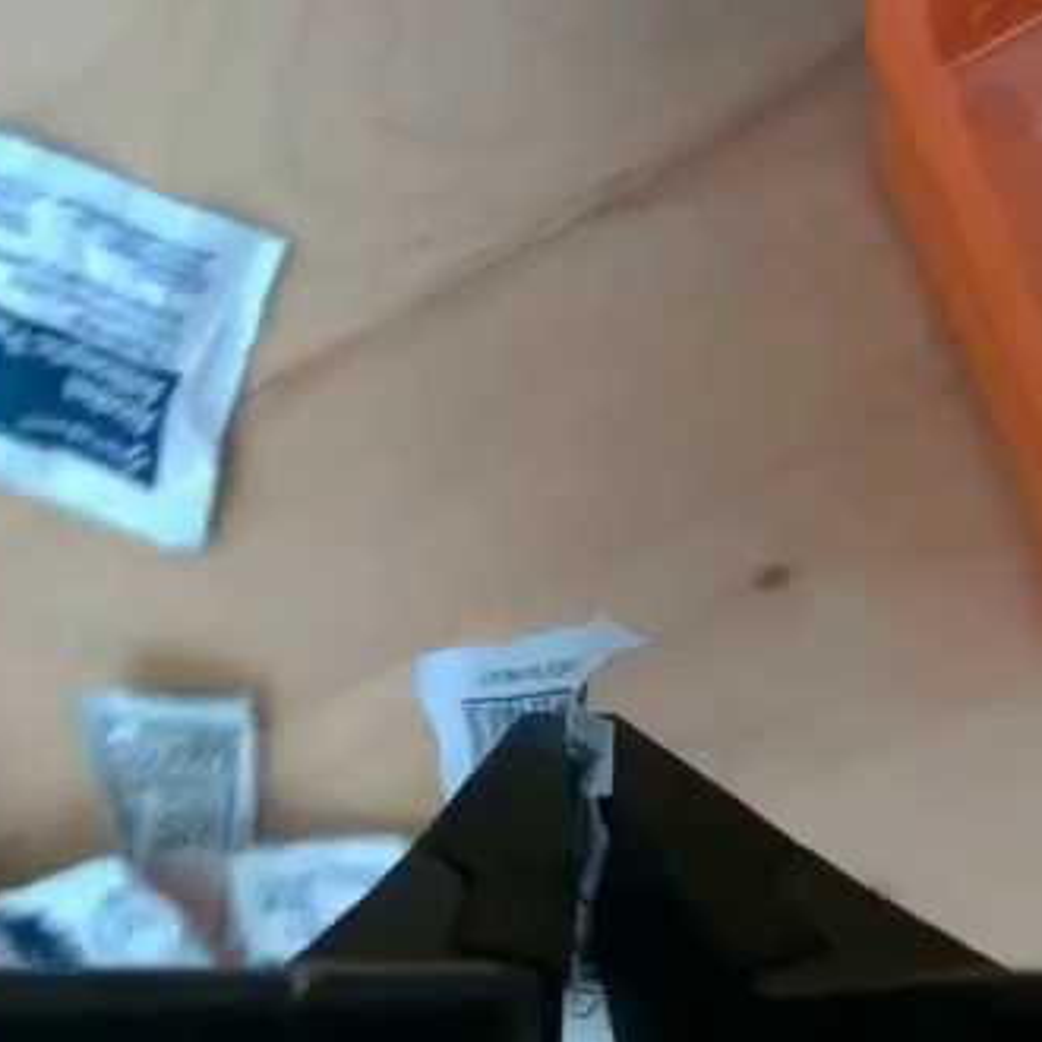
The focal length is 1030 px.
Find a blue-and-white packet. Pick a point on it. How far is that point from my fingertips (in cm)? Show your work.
Where the fingertips would meet: at (564, 748), depth ≈ 11.0 cm
Blue-and-white packet: at (83, 339), depth ≈ 14.1 cm
Ahead = object depth - fingertip depth = 14.1 - 11.0 = 3.1 cm
Right of the fingertips ≈ -6.3 cm
Down from the fingertips ≈ -5.1 cm
Straight-line distance = √(ahead² + right² + down²) = √(3.1² + (-6.3)² + (-5.1)²) = 8.7 cm
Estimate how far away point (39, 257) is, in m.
0.14
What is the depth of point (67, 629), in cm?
15.7
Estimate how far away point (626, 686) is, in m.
0.15
